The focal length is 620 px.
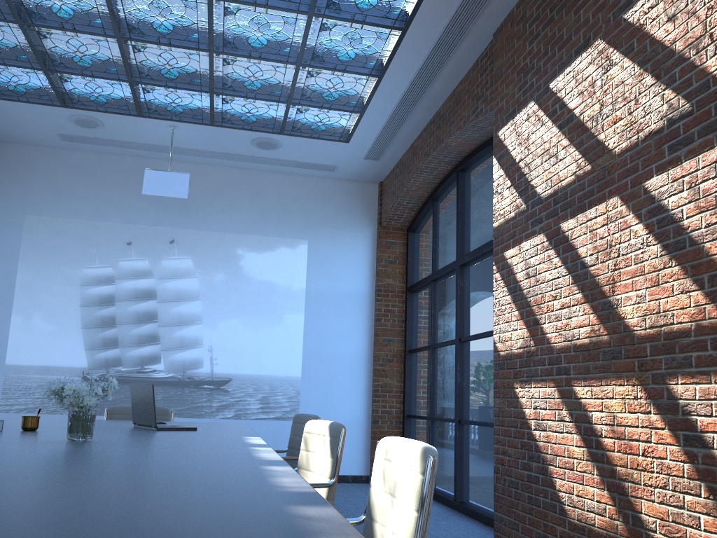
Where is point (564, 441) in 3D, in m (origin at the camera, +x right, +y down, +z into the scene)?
(1.19, 0.86, 3.59)

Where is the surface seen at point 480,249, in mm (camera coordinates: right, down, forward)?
(1185, -427, 6018)

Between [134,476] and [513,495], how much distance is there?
3.08 metres

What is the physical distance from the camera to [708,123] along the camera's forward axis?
2.67 m

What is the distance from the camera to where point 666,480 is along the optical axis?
2.76m

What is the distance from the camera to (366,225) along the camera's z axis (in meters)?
8.46

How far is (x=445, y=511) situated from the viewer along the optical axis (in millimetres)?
6028

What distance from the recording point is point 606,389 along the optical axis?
323 centimetres

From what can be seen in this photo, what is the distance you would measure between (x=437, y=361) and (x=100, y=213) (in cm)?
453

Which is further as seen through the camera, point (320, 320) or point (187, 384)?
point (320, 320)

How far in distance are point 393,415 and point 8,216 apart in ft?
17.5

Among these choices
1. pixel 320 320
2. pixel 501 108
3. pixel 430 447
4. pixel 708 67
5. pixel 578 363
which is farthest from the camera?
pixel 320 320

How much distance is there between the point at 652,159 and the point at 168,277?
613cm

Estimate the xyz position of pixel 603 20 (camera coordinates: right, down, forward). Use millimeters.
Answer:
(1383, -1538, 3496)

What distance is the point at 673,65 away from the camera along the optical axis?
2.91 metres

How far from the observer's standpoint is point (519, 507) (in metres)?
4.05

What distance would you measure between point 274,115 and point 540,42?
3.26 meters

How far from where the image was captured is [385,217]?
820cm

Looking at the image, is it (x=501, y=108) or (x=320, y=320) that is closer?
(x=501, y=108)

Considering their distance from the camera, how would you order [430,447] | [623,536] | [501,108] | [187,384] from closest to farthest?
[430,447] → [623,536] → [501,108] → [187,384]

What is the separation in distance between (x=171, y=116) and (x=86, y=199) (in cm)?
180

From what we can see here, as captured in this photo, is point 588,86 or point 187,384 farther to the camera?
point 187,384

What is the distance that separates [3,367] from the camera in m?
7.21
